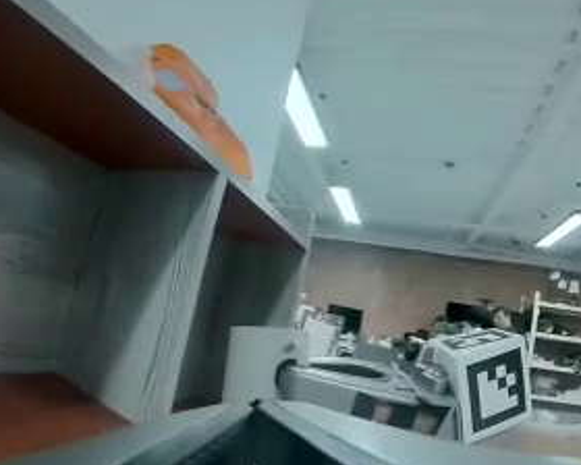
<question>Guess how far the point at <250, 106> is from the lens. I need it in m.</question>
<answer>0.54 m.</answer>
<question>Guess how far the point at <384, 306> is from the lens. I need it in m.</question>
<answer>4.64 m.</answer>
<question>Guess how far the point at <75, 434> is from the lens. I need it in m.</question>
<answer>0.16 m.</answer>
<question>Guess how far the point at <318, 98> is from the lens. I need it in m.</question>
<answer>2.67 m.</answer>
